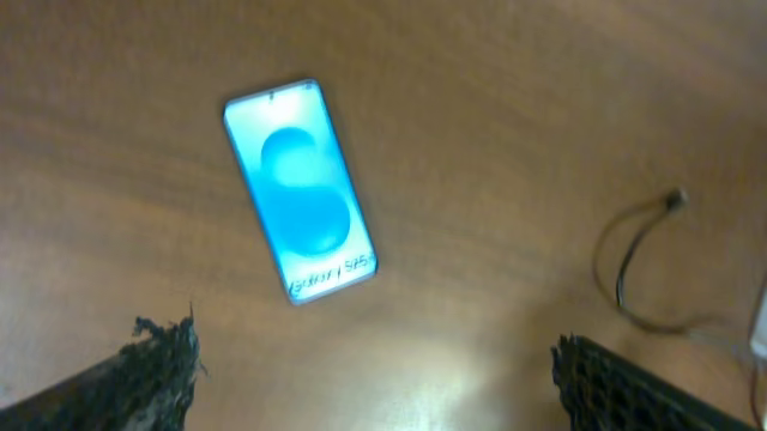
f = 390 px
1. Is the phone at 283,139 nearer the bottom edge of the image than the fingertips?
No
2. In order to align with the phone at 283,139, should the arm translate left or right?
Left
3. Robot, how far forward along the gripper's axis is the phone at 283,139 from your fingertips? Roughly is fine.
220 mm
